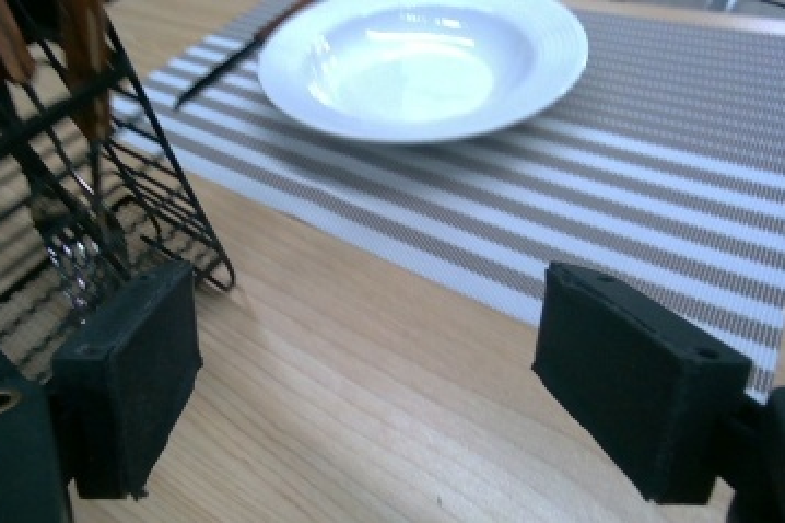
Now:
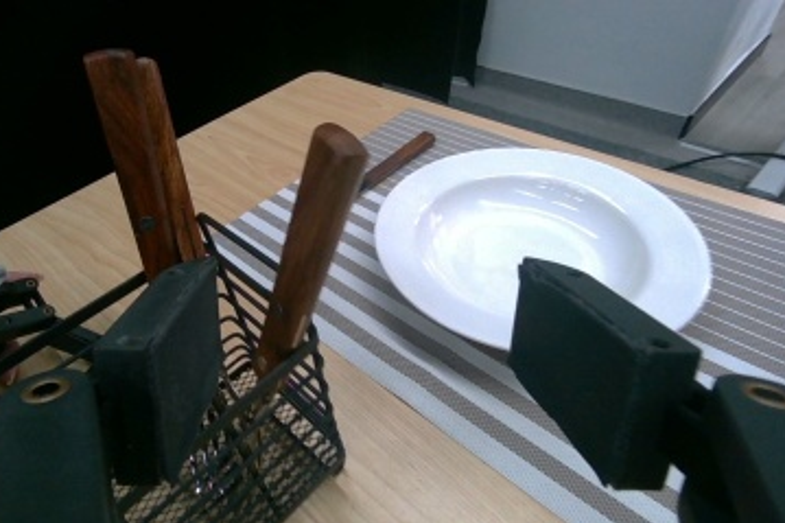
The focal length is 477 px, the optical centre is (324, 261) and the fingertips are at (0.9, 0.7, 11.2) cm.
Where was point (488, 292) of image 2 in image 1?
[377, 107]
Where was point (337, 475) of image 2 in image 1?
[231, 291]
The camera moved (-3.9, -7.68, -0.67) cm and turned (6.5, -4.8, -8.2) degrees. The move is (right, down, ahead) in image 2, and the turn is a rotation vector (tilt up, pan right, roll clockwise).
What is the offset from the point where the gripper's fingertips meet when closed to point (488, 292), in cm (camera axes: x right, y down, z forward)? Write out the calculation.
Same point in image 1: (377, 107)
Lens distortion: small
Without the rotation = (377, 107) rotated by (-6.5, 4.8, 8.2) degrees = (433, 175)
Shift in y = 175 - 292 = -117 px
Pixels from centre = 175 - 261 = -86 px
Depth = (focal length * move down - pixels from centre * move ahead) / shift = (477 * (-7.68) - (-86) * (-0.67)) / (-117) = (-3663.36 - 57.62) / (-117) = -3720.98 / (-117) = 31.8 cm
Right of the camera = (x - centre x) * depth / focal length = (488 - 324) * 31.8 / 477 = 10.9 cm
Down from the camera = (y - centre y) * depth / focal length = (292 - 261) * 31.8 / 477 = 2.1 cm
Offset = (right, down, depth) - fingertips = (10.9, 2.1, 31.8) - (0.9, 0.7, 11.2) = (10.0, 1.4, 20.6) cm
If I closed now, would that point be between the fingertips? no
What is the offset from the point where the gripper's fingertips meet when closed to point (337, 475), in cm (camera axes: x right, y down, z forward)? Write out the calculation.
Same point in image 1: (231, 291)
Lens distortion: small
Without the rotation = (231, 291) rotated by (-6.5, 4.8, 8.2) degrees = (264, 334)
Shift in y = 334 - 475 = -141 px
Pixels from centre = 334 - 261 = 73 px
Depth = (focal length * move down - pixels from centre * move ahead) / shift = (477 * (-7.68) - 73 * (-0.67)) / (-141) = (-3663.36 - (-48.91)) / (-141) = -3614.45 / (-141) = 25.6 cm
Right of the camera = (x - centre x) * depth / focal length = (337 - 324) * 25.6 / 477 = 0.7 cm
Down from the camera = (y - centre y) * depth / focal length = (475 - 261) * 25.6 / 477 = 11.5 cm
Offset = (right, down, depth) - fingertips = (0.7, 11.5, 25.6) - (0.9, 0.7, 11.2) = (-0.2, 10.8, 14.4) cm
If I closed now, would that point be between the fingertips? no
